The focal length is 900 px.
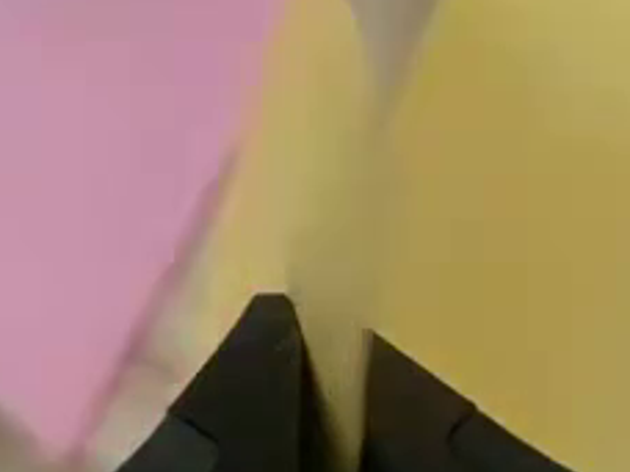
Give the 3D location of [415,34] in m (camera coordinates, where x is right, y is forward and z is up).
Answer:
(0.034, 0.318, 0.071)

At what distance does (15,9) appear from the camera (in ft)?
1.259

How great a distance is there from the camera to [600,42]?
0.295 m

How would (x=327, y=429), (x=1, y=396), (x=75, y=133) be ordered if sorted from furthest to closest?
(x=1, y=396)
(x=75, y=133)
(x=327, y=429)

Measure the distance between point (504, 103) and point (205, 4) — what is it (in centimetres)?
12.1

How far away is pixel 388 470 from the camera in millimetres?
71

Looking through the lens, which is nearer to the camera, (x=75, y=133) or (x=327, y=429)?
(x=327, y=429)

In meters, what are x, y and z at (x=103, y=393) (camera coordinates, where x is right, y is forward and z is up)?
(-0.095, 0.398, -0.070)

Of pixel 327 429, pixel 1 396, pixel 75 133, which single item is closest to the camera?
pixel 327 429

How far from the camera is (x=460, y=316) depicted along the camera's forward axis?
12.91 inches

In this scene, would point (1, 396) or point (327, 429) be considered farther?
point (1, 396)

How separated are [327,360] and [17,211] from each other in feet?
1.121

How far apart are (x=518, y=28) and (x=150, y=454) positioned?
26.3 centimetres

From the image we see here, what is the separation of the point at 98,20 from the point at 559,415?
9.23 inches

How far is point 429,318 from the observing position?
1.092 ft

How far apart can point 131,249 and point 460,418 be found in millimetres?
315

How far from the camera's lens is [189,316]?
1.223 ft

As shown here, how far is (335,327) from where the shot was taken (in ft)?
0.299

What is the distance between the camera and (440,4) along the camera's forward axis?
312 mm

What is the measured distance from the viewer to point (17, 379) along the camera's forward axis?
417 mm

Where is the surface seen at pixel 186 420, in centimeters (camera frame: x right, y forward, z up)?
(-1.1, 7.4, -1.5)
